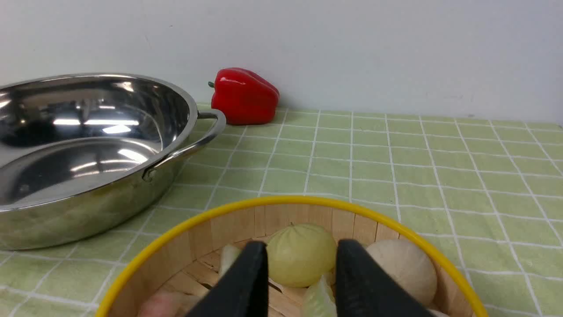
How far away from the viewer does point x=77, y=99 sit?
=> 16.9 inches.
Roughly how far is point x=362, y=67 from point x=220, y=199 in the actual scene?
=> 9.9 inches.
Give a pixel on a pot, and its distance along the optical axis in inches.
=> x=88, y=211, 11.5 inches
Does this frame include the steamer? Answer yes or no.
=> Yes.
